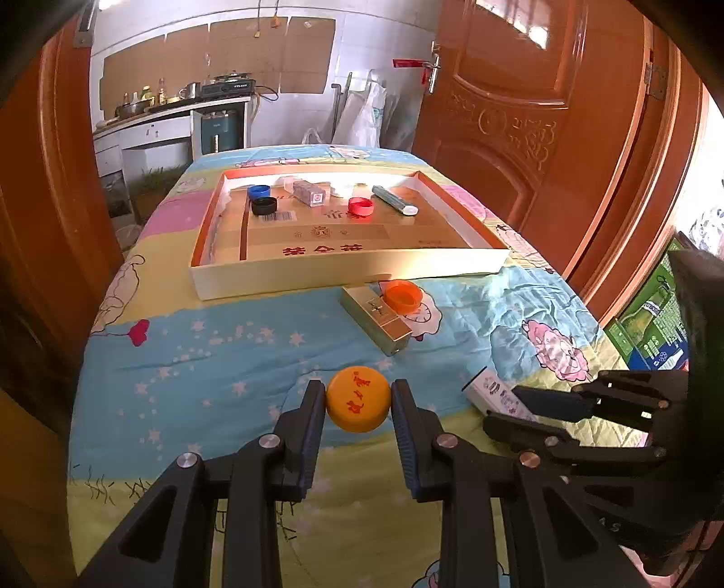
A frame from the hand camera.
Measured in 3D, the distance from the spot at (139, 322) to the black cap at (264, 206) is 177 millimeters.
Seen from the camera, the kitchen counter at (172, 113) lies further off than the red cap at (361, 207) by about 658 millimeters.
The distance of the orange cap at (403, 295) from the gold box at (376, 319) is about 40 millimeters.
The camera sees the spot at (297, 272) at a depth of 204 millimeters.
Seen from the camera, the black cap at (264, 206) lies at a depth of 273 millimeters.
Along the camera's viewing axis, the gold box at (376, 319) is 187 millimeters out.
